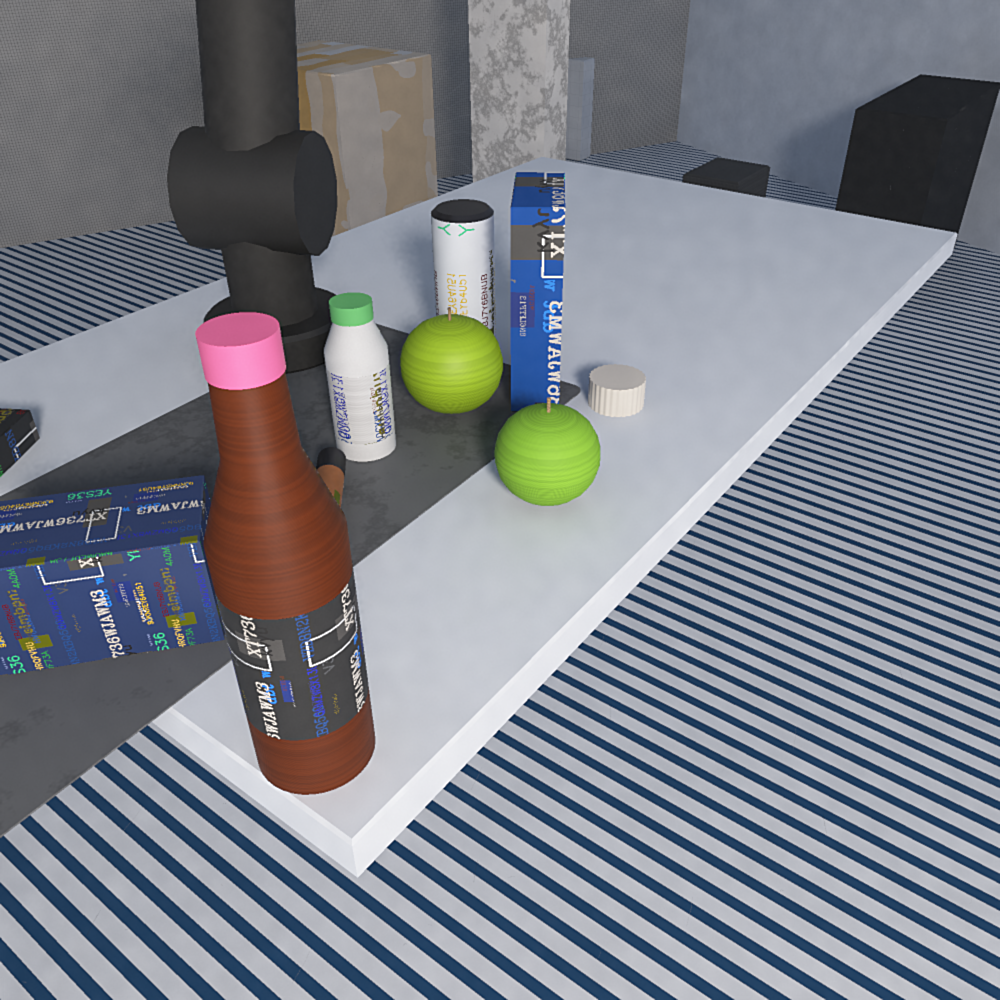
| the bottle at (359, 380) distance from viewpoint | 64.4 cm. |
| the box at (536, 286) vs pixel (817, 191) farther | Pixel (817, 191). |
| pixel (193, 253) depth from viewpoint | 283.1 cm. |
